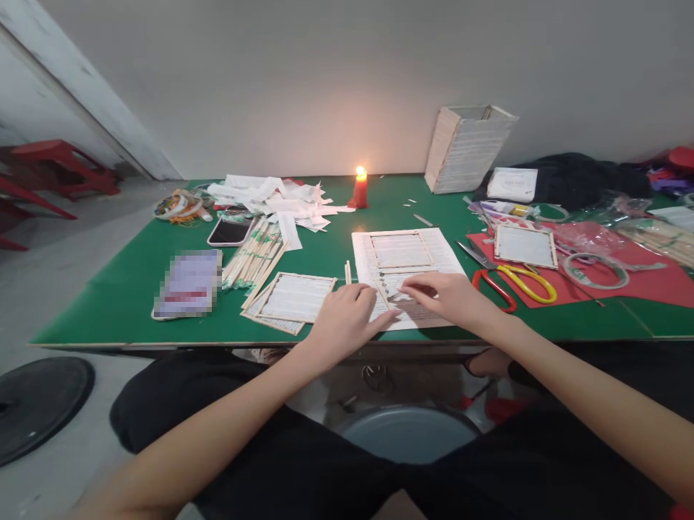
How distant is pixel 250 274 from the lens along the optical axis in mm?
405

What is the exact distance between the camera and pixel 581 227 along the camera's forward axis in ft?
1.328

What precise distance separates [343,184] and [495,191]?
1.243 ft

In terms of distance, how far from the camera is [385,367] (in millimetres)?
923

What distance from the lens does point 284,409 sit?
42.1 centimetres

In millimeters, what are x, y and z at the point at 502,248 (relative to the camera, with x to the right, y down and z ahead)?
(296, -30, 422)

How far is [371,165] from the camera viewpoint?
594mm

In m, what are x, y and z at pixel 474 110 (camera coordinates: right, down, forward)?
(0.286, -0.446, 0.496)

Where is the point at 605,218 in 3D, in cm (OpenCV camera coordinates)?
(58.1, -12.5, 48.7)

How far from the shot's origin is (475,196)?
1.834 ft

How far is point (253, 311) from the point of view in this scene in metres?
0.360

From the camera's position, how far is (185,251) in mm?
448

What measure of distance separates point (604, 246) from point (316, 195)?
599mm

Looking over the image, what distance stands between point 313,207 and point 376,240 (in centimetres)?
19.7

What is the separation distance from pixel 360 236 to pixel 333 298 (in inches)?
8.39

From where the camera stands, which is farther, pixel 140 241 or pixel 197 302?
pixel 140 241

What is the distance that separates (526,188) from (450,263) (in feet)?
1.093

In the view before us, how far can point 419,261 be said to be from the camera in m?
0.414

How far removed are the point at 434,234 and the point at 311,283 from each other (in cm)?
28.3
